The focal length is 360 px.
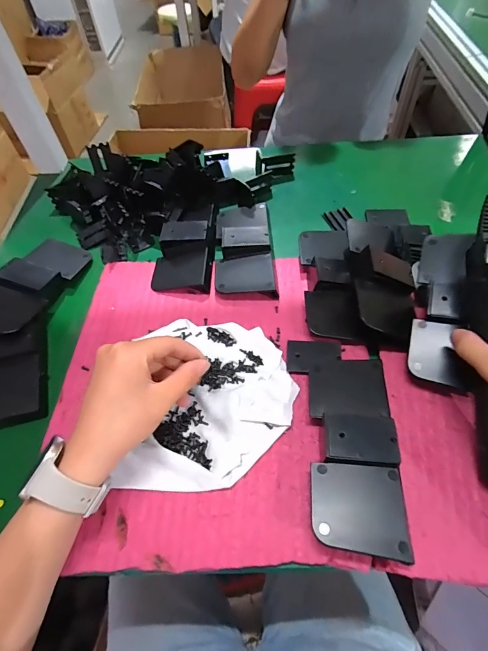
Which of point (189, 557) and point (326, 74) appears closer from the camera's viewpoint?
point (189, 557)

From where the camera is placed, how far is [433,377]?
0.338m

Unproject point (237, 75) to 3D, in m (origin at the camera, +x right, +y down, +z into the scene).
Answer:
(-0.012, -0.509, 0.729)

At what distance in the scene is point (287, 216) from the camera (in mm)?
514

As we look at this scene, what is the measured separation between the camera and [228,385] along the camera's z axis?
0.357 metres

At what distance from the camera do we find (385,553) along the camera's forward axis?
0.255 meters

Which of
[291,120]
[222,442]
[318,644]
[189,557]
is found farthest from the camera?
[291,120]

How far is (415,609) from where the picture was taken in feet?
2.732

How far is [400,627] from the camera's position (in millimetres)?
431

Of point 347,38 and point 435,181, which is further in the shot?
point 347,38

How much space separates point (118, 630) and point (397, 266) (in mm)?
589

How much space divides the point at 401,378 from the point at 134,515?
27.6cm

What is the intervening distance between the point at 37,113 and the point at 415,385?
639 mm

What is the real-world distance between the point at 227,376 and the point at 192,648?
343 millimetres

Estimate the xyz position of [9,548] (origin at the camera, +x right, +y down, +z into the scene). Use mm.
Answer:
(-164, 155, 250)

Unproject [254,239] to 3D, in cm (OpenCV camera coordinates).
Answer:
(1.3, -10.6, 44.4)

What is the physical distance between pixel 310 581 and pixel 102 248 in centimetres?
51.0

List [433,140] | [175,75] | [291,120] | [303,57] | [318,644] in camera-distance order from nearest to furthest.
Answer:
[318,644], [433,140], [303,57], [291,120], [175,75]

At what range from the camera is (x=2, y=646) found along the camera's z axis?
0.236 metres

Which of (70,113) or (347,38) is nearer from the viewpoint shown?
(347,38)

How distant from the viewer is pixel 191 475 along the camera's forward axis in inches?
12.32

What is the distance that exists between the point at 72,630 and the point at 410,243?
1.044m

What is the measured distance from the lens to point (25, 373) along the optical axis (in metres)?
0.373
